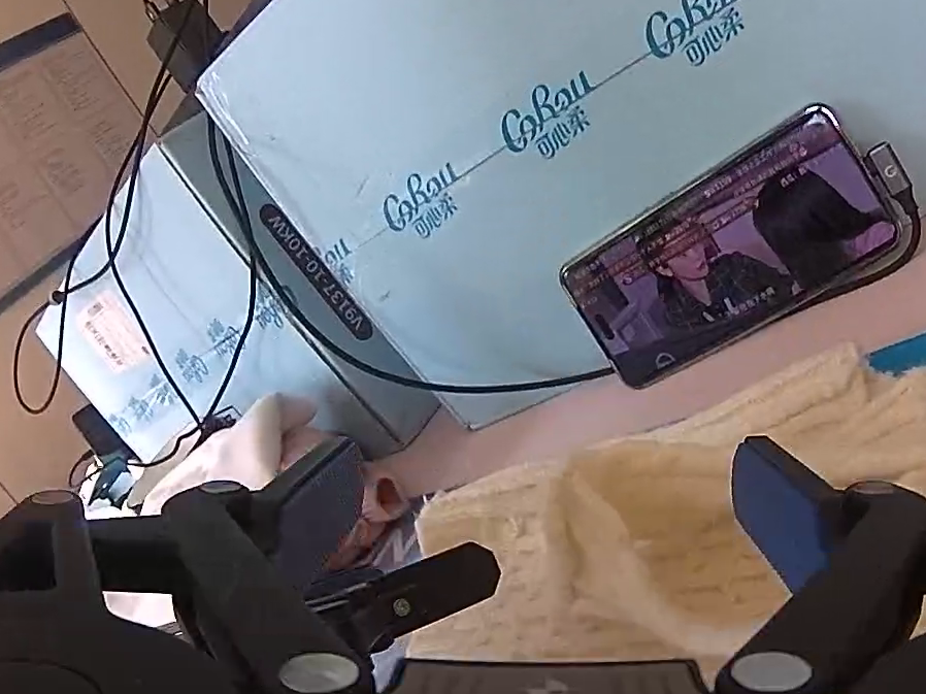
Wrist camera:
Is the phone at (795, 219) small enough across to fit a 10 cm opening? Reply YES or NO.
YES
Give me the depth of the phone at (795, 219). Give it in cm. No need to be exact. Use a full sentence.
The phone at (795, 219) is at a depth of 34 cm.
